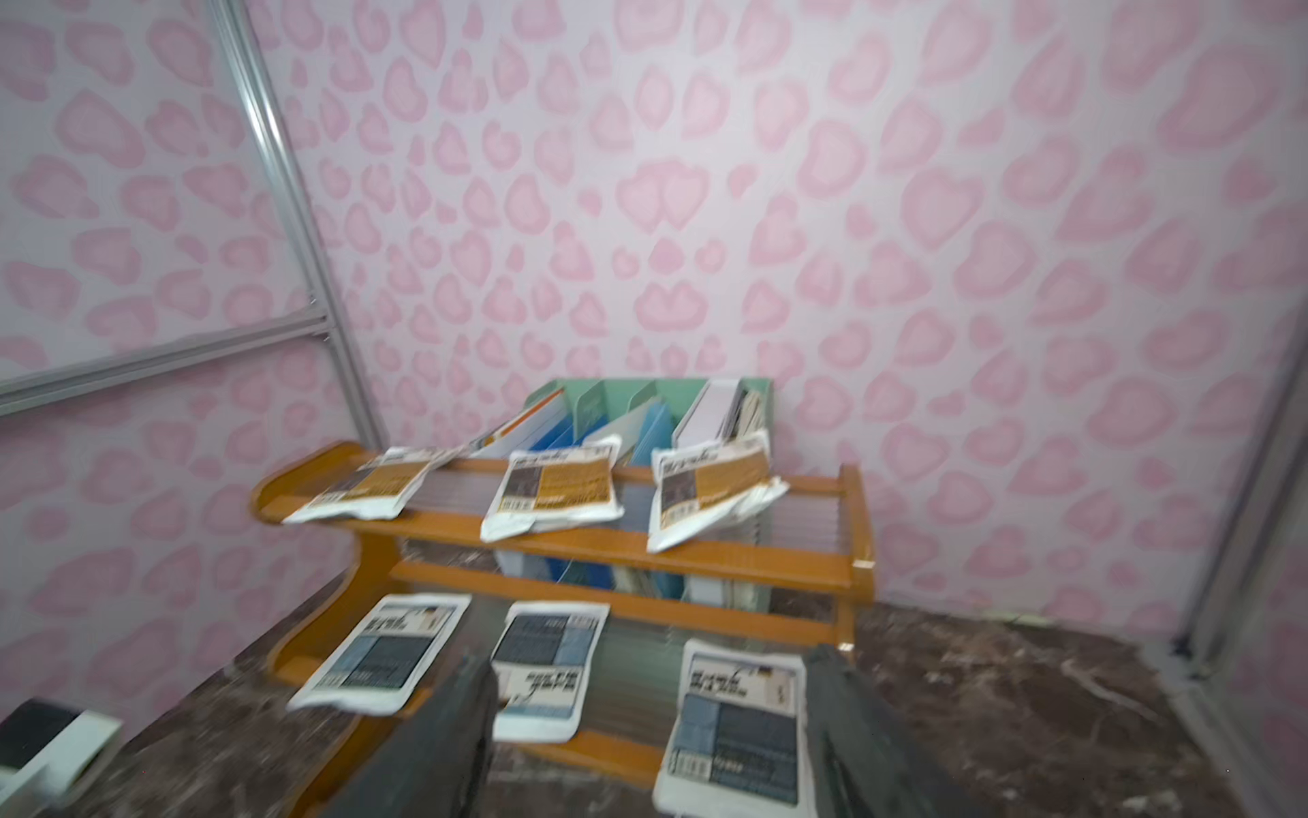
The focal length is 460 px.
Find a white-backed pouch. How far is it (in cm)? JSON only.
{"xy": [715, 481], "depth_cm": 30.9}
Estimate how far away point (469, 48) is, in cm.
57.7
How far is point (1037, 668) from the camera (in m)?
0.500
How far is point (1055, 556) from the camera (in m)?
0.562
